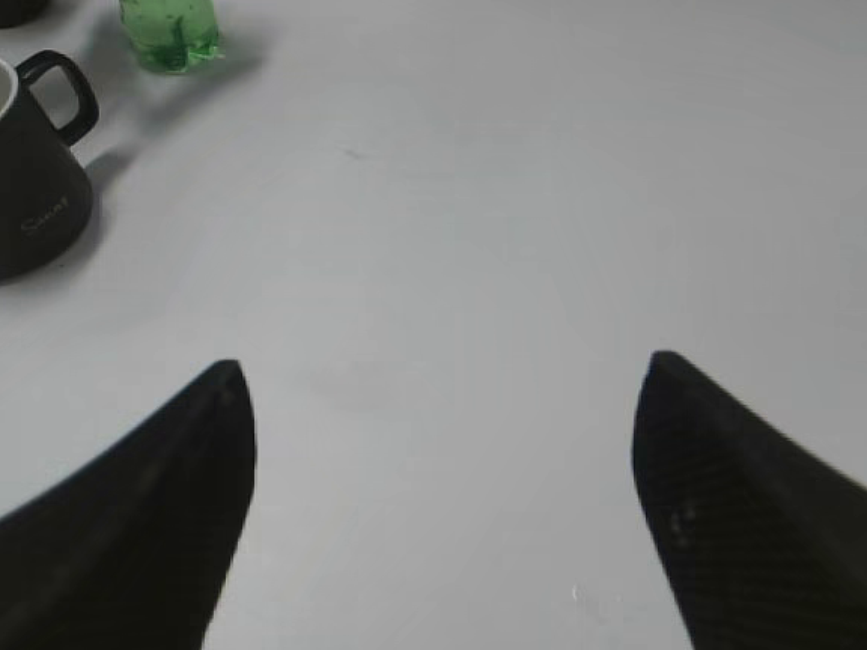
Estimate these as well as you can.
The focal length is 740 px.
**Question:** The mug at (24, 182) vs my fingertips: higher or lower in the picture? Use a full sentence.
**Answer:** In the picture, the mug at (24, 182) appears higher than the fingertips.

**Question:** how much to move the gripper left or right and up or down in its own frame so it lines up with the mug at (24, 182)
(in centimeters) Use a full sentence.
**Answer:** Move the gripper 20.5 centimeters to the left and 4.3 centimeters down.

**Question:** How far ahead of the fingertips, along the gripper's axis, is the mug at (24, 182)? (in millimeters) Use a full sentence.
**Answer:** The fingertips would draw even with the mug at (24, 182) after a forward move of 256 millimeters.

